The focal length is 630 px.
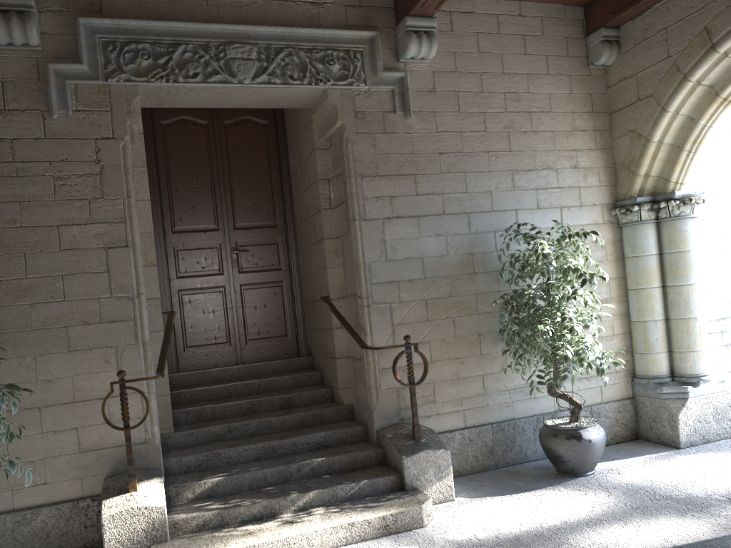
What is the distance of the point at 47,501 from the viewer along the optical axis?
11.0 ft

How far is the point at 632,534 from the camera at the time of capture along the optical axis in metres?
2.95

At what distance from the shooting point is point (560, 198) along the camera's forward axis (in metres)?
4.46

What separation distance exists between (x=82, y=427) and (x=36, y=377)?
357mm

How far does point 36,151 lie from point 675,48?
152 inches

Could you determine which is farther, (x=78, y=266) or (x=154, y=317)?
(x=154, y=317)

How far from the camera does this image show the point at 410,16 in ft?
12.8

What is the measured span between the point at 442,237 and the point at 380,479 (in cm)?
159

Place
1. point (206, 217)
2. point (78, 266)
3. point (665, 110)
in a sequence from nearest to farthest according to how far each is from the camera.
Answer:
point (78, 266)
point (665, 110)
point (206, 217)

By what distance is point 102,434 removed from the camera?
344 cm

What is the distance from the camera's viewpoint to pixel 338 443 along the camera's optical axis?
13.2 feet

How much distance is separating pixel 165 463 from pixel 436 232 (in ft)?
7.18

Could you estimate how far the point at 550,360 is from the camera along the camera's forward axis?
3.64 meters

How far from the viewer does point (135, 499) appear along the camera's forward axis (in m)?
3.13

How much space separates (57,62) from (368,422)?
2723mm

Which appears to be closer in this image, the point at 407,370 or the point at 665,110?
the point at 407,370

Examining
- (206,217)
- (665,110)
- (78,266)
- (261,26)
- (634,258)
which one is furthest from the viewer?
(206,217)

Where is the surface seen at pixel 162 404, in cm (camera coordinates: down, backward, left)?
(63, -392, 126)

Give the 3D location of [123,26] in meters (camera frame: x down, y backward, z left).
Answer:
(-1.54, -3.51, 1.34)

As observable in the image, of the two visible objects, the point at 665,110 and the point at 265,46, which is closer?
the point at 265,46

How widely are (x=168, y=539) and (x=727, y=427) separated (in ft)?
12.2

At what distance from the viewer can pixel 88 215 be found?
136 inches

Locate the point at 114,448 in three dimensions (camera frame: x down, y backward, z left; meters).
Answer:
(0.79, -3.46, 1.37)
